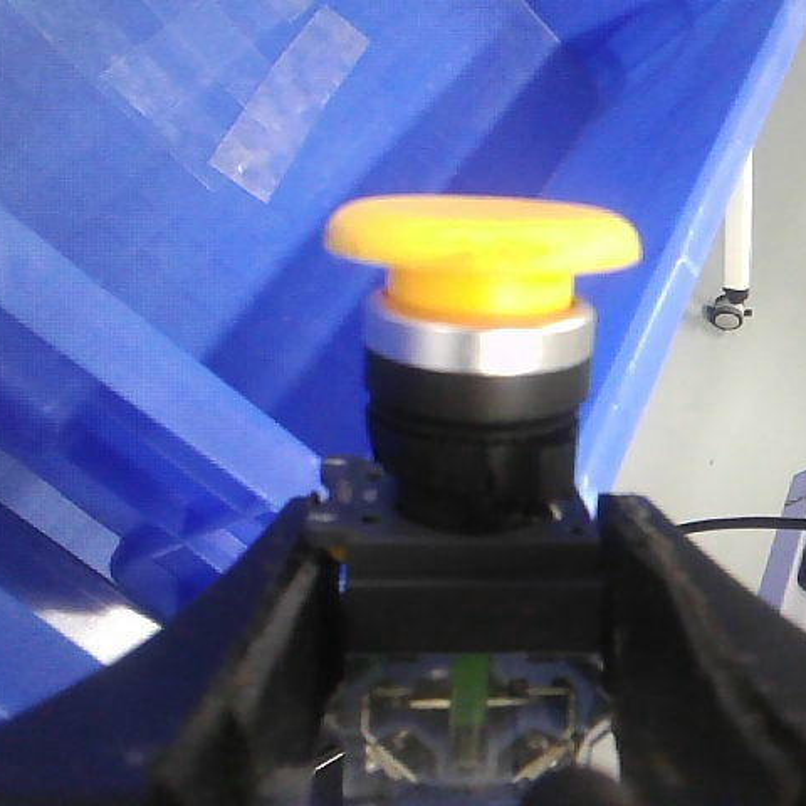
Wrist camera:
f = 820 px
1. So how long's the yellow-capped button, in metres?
0.036 metres.
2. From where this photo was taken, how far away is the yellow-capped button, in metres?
0.097 metres.
